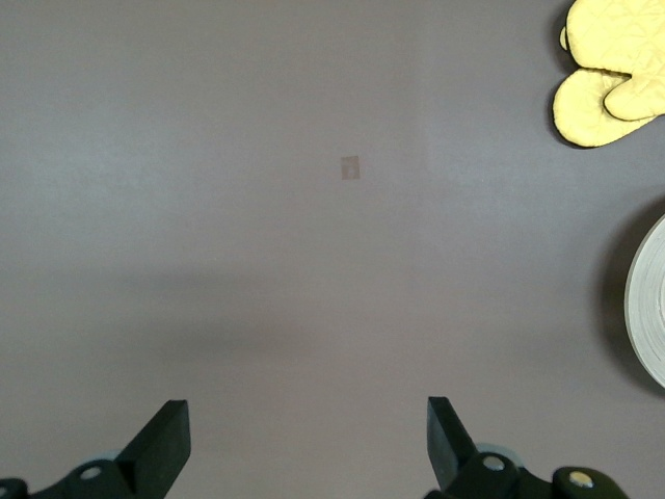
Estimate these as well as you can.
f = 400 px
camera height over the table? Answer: 54.1cm.
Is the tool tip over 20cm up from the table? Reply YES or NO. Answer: YES.
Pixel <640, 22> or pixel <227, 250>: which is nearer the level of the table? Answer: Pixel <227, 250>.
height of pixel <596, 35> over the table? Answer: 2.8cm.
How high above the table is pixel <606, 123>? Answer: 1.6cm.
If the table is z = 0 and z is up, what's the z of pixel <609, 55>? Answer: 2.7cm.
